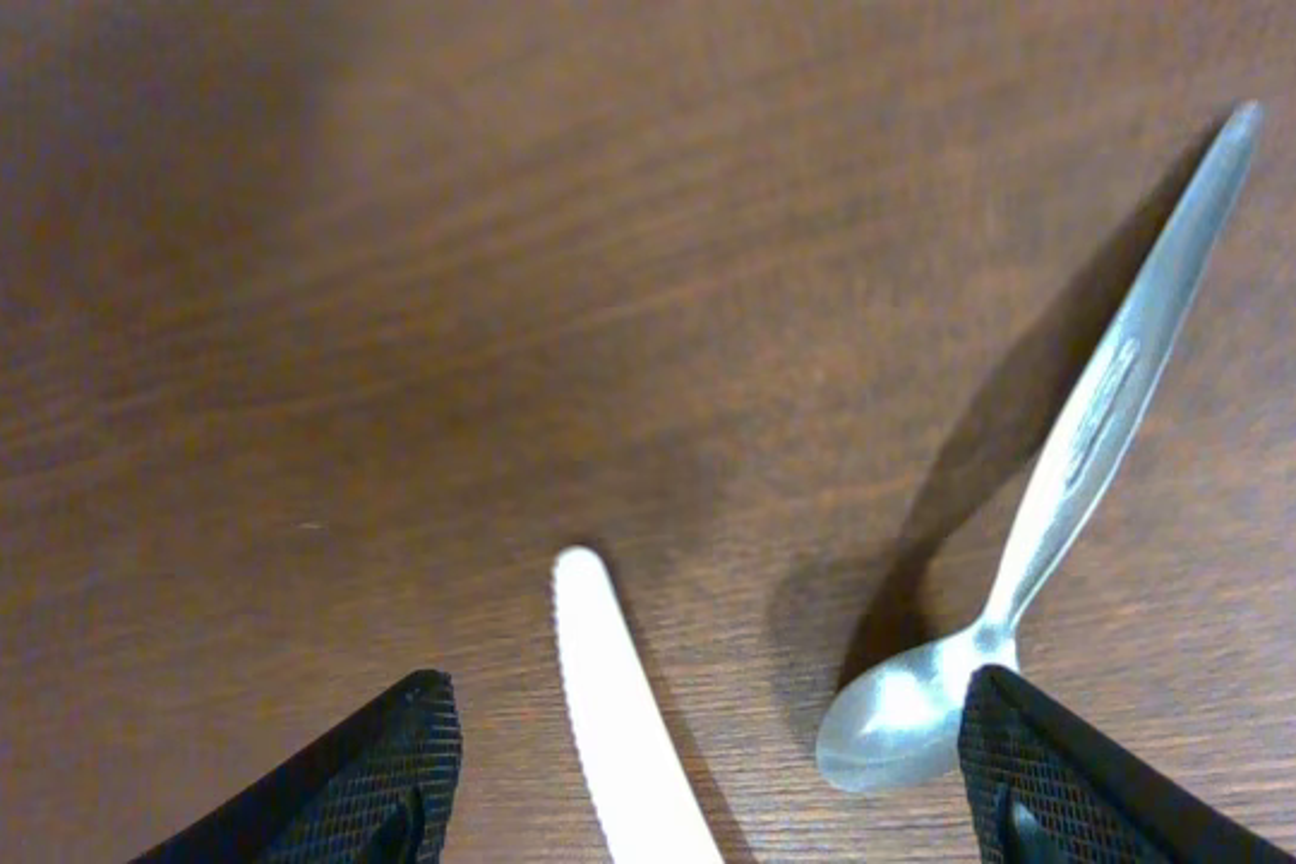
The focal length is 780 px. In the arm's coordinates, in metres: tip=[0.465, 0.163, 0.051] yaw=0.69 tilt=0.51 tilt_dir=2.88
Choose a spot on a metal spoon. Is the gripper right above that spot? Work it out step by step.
Metal spoon: pixel (886, 747)
Where the gripper would land: (802, 597)
Error right in the image ≈ 0.017 m
Error up in the image ≈ -0.027 m
Image right, in the arm's axes = (cos(yaw), sin(yaw)) = (cos(0.69), sin(0.69)) = (0.771, 0.637)
Image up, in the arm's axes = (-sin(yaw), cos(yaw)) = (-0.637, 0.771)
Move = error right × image right + error up × image up = 0.017 × (0.771, 0.637) + (-0.027) × (-0.637, 0.771) = (0.030, -0.010) m
Target = tip + move = (0.465, 0.163) + (0.030, -0.010) = (0.495, 0.153) m
Length of the move = √(0.030² + (-0.010)²) = 0.032 m
Lined up (within 0.02 m)? 0.032 ≥ 0.02, so no
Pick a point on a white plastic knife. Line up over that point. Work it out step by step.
White plastic knife: pixel (646, 759)
Where the gripper would land: (802, 597)
Error right in the image ≈ -0.033 m
Error up in the image ≈ -0.038 m
Image right, in the arm's axes = (cos(yaw), sin(yaw)) = (cos(0.69), sin(0.69)) = (0.771, 0.637)
Image up, in the arm's axes = (-sin(yaw), cos(yaw)) = (-0.637, 0.771)
Move = error right × image right + error up × image up = -0.033 × (0.771, 0.637) + (-0.038) × (-0.637, 0.771) = (-0.001, -0.050) m
Target = tip + move = (0.465, 0.163) + (-0.001, -0.050) = (0.464, 0.113) m
Length of the move = √((-0.001)² + (-0.050)²) = 0.050 m
Already lined up (within 0.02 m)? 0.050 ≥ 0.02, so no
